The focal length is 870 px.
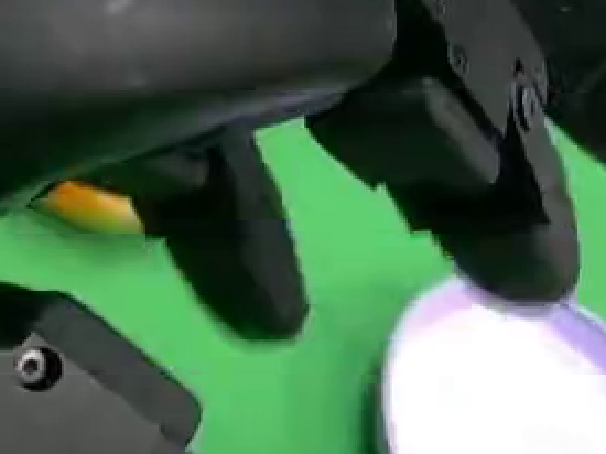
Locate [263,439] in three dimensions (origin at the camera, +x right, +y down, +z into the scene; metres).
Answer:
(-0.013, 0.070, 0.282)

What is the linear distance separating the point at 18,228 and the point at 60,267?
0.018 metres

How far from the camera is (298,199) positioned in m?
0.376

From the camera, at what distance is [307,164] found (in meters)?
0.399

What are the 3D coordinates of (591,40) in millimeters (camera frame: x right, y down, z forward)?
(278, -180, 828)

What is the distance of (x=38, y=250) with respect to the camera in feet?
0.939

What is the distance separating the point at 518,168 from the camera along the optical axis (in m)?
0.150

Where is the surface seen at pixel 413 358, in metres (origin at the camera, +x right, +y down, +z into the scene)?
(0.042, 0.051, 0.329)

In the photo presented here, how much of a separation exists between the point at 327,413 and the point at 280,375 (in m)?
0.021

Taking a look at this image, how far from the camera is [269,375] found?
0.301 m

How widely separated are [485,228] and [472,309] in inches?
8.68

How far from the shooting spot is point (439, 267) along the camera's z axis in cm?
40.4

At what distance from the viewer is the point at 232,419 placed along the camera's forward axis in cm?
28.1

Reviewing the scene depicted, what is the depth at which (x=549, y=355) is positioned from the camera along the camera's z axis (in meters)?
0.385

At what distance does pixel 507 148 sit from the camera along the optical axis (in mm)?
150

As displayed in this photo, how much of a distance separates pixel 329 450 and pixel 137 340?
0.074m
